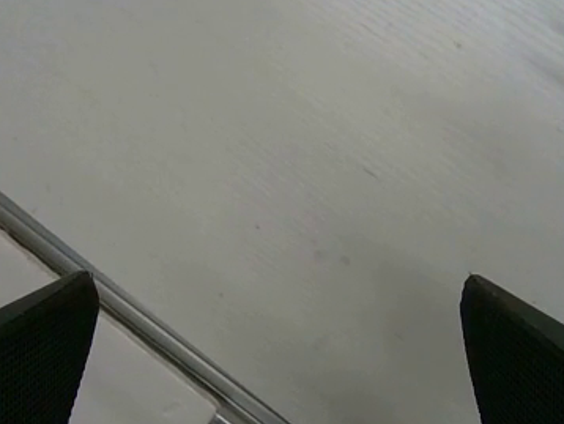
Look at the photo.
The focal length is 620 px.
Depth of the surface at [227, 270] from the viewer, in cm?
38cm
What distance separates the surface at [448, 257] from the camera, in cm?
33cm
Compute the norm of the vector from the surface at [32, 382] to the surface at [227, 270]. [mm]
261mm
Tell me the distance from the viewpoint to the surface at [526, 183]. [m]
0.31m
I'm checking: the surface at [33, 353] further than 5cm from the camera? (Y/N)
Y
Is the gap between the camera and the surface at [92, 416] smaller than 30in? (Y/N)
Y
